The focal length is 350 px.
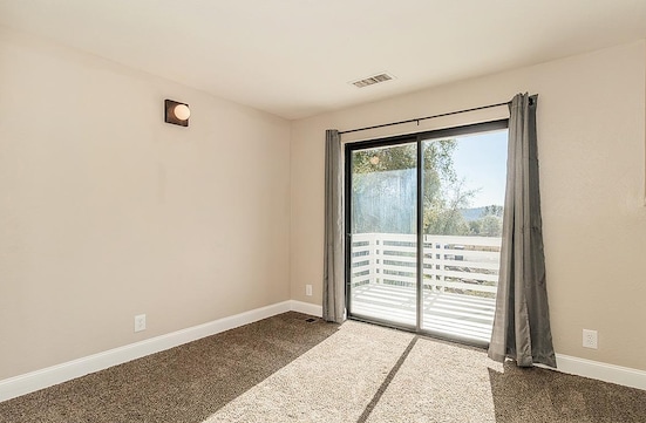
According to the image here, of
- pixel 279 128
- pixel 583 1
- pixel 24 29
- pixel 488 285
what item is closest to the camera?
pixel 583 1

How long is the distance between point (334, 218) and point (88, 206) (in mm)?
2246

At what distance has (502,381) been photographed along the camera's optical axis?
2.43 m

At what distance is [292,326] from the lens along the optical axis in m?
3.74

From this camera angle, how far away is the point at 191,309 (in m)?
3.39

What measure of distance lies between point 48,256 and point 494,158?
3.59m

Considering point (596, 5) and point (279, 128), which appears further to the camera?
point (279, 128)

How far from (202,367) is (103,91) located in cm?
227

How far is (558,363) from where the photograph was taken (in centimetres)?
258

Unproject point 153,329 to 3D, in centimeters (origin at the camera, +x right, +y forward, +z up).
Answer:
(-147, 309, -103)

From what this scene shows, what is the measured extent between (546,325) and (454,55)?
217 centimetres

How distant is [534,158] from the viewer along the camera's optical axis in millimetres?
2704

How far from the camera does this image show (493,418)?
78.3 inches

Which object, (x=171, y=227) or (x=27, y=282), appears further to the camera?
(x=171, y=227)

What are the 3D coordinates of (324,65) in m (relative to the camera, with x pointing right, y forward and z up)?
(0.01, 2.87, 1.18)

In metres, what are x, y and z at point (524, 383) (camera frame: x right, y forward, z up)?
(1.41, 2.39, -1.20)

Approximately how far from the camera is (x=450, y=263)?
3352 mm

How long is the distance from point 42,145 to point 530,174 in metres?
3.57

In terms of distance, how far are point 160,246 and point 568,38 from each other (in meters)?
3.54

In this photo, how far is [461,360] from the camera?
9.18 ft

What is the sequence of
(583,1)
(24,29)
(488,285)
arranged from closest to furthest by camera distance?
(583,1) < (24,29) < (488,285)

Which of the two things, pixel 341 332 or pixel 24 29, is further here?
pixel 341 332

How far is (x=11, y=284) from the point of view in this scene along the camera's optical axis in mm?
2379
